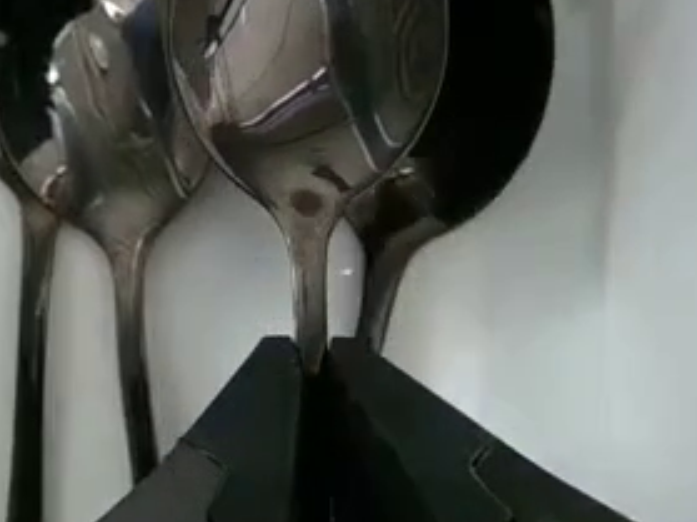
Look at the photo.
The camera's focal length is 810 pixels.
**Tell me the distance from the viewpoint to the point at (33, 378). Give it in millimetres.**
138

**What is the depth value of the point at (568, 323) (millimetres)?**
144

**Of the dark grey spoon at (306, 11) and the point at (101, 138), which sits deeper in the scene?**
point at (101, 138)

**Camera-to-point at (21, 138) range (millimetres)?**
124

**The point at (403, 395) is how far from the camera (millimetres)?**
87

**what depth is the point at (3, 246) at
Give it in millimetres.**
138

